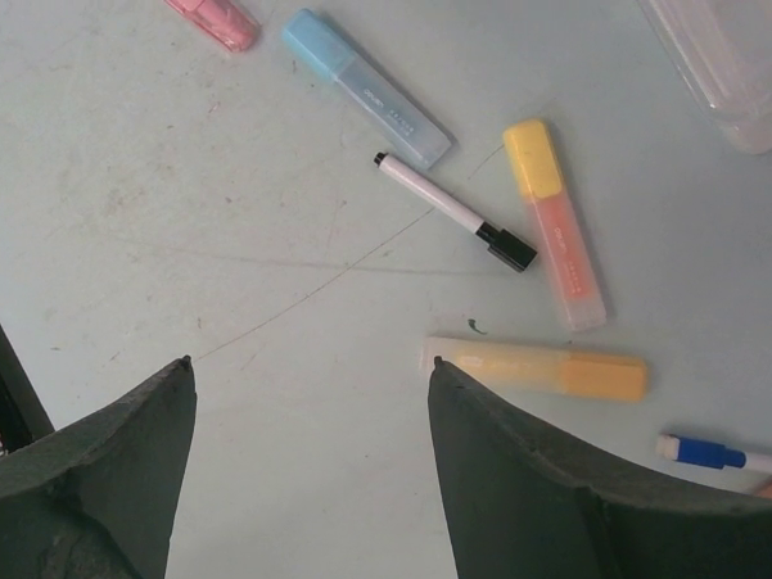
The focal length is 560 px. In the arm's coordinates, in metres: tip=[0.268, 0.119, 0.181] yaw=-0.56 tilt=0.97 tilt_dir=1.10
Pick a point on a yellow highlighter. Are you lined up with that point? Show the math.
Yellow highlighter: at (538, 374)
Spot straight below the gripper: (352, 359)
Gap right in the image ≈ 0.099 m
Gap up in the image ≈ -0.007 m
Image right, in the arm's axes = (cos(yaw), sin(yaw)) = (cos(-0.56), sin(-0.56)) = (0.847, -0.531)
Image up, in the arm's axes = (-sin(yaw), cos(yaw)) = (0.531, 0.847)
Move = gap right * image right + gap up * image up = 0.099 * (0.847, -0.531) + (-0.007) * (0.531, 0.847) = (0.080, -0.058) m
New position = tip + move = (0.268, 0.119) + (0.080, -0.058) = (0.348, 0.061) m
Length of the move = sqrt(0.080^2 + (-0.058)^2) = 0.099 m
Lined up (within 0.02 m)? 0.099 >= 0.02, so no
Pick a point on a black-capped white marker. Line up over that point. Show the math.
Black-capped white marker: at (456, 213)
Spot straight below the gripper: (352, 359)
Gap right in the image ≈ 0.059 m
Gap up in the image ≈ 0.082 m
Image right, in the arm's axes = (cos(yaw), sin(yaw)) = (cos(-0.56), sin(-0.56)) = (0.847, -0.531)
Image up, in the arm's axes = (-sin(yaw), cos(yaw)) = (0.531, 0.847)
Move = gap right * image right + gap up * image up = 0.059 * (0.847, -0.531) + 0.082 * (0.531, 0.847) = (0.094, 0.038) m
New position = tip + move = (0.268, 0.119) + (0.094, 0.038) = (0.362, 0.157) m
Length of the move = sqrt(0.094^2 + 0.038^2) = 0.101 m
Already lined up (within 0.02 m)? 0.101 >= 0.02, so no
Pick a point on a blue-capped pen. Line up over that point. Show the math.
Blue-capped pen: at (757, 461)
Spot straight below the gripper: (352, 359)
Gap right in the image ≈ 0.209 m
Gap up in the image ≈ -0.051 m
Image right, in the arm's axes = (cos(yaw), sin(yaw)) = (cos(-0.56), sin(-0.56)) = (0.847, -0.531)
Image up, in the arm's axes = (-sin(yaw), cos(yaw)) = (0.531, 0.847)
Move = gap right * image right + gap up * image up = 0.209 * (0.847, -0.531) + (-0.051) * (0.531, 0.847) = (0.150, -0.154) m
New position = tip + move = (0.268, 0.119) + (0.150, -0.154) = (0.418, -0.035) m
Length of the move = sqrt(0.150^2 + (-0.154)^2) = 0.215 m
Already lined up (within 0.02 m)? 0.215 >= 0.02, so no
